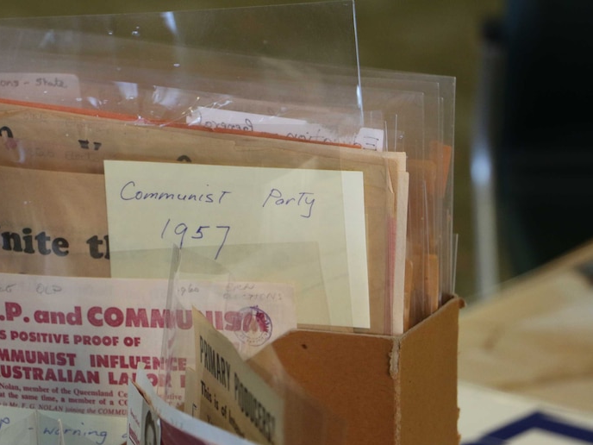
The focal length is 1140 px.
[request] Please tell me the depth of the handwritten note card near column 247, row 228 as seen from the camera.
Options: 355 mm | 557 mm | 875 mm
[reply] 557 mm
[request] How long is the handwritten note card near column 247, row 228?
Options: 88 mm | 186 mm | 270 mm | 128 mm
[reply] 128 mm
